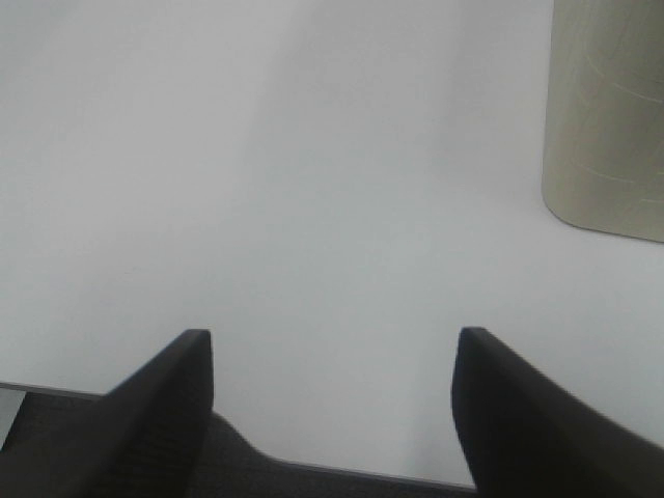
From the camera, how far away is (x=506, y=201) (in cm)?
40.3

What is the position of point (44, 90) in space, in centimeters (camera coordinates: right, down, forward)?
(-27.0, -13.2, 49.2)

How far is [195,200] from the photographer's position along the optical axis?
41.4cm

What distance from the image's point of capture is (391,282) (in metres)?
0.37

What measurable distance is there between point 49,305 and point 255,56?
28.9 cm

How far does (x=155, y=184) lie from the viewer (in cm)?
42.5

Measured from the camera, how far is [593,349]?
33.9 centimetres

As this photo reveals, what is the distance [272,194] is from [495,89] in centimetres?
22.3

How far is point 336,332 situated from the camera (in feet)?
1.16

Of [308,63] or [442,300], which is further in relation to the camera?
[308,63]

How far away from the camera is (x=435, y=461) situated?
1.010 feet

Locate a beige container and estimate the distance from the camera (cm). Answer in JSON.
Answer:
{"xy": [607, 115], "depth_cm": 28.6}

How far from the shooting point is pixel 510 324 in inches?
13.77

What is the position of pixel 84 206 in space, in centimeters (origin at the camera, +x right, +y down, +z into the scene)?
(-19.7, -1.9, 41.6)

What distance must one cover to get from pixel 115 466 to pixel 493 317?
31.8 cm

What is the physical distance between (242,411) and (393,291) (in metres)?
0.13

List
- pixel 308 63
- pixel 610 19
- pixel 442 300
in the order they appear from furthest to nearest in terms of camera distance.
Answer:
pixel 308 63 → pixel 442 300 → pixel 610 19

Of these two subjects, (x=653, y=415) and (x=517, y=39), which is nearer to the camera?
(x=653, y=415)
